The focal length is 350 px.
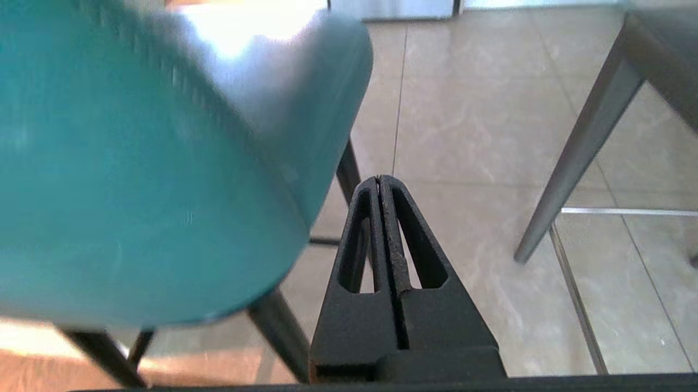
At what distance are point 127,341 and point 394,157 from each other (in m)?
0.863

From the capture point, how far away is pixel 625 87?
48.7 centimetres

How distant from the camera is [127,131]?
11.3cm

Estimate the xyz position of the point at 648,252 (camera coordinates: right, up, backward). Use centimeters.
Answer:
(72.6, -13.7, -85.5)

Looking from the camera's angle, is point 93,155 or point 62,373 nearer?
point 93,155

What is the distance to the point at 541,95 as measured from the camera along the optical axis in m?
1.318

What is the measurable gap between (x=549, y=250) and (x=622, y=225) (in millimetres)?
220

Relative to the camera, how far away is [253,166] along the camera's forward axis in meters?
0.169

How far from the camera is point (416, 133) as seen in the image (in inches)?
48.10

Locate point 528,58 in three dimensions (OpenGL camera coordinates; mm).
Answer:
(754, 596, -1502)

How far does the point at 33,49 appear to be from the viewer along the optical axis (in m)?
0.084

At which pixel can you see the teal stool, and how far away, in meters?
(136, 163), 0.124 meters

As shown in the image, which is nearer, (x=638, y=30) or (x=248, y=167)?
(x=248, y=167)

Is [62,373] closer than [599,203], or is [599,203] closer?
[62,373]

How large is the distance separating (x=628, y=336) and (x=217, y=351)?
885 mm

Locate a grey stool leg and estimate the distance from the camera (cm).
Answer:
(578, 158), 59.5 cm

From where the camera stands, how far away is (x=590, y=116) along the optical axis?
539mm

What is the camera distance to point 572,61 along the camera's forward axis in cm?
146.1

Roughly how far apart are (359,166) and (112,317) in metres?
0.964
